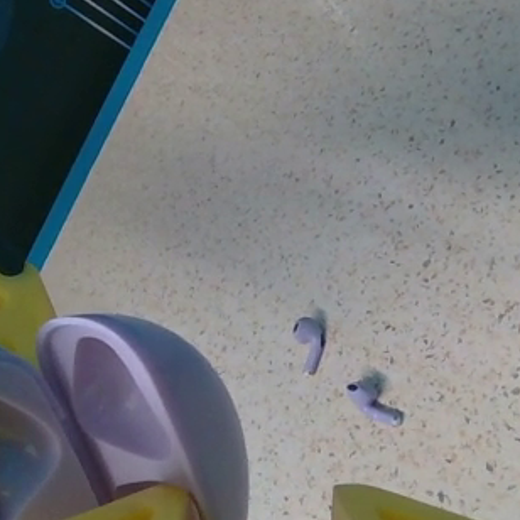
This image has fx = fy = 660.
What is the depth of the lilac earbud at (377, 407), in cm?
32.4
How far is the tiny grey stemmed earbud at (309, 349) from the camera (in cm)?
38.4
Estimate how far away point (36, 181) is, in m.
0.760
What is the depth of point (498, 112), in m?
0.352
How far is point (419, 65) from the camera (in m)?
0.408
